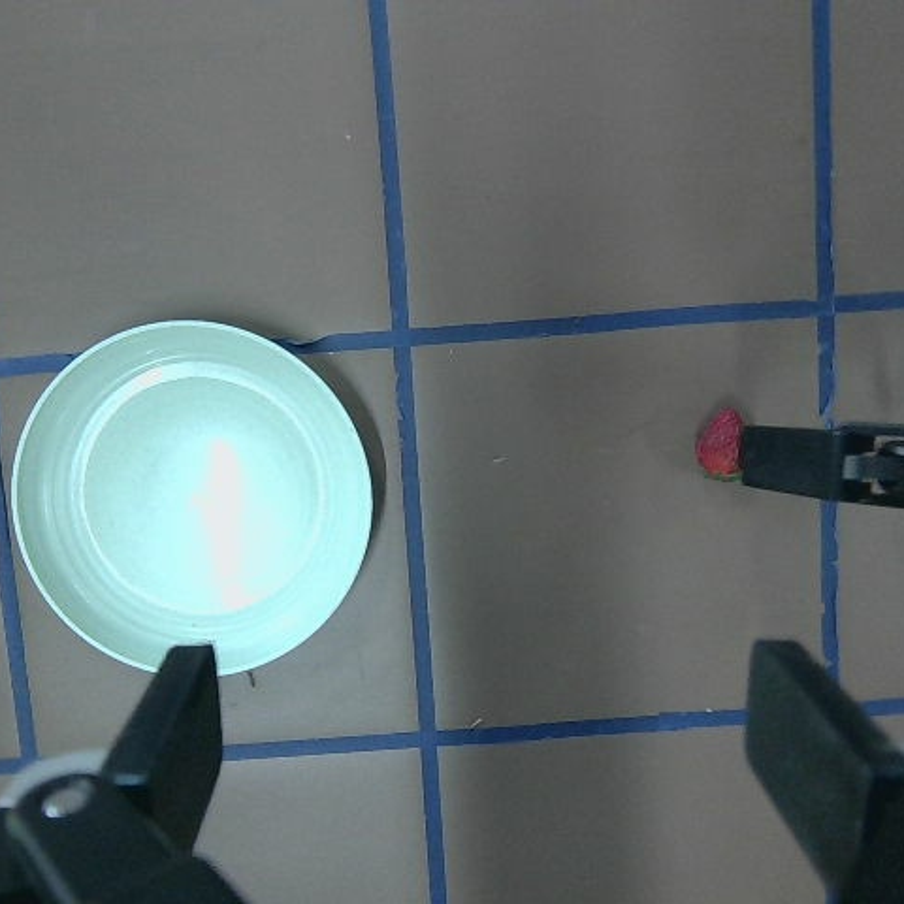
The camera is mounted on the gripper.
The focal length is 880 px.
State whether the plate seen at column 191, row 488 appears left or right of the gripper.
Left
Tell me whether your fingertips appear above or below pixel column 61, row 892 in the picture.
Above
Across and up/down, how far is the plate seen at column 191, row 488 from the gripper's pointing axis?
Left: 0.148 m, down: 0.054 m
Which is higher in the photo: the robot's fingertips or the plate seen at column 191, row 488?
The plate seen at column 191, row 488
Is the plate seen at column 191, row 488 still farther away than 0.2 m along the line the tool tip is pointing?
Yes
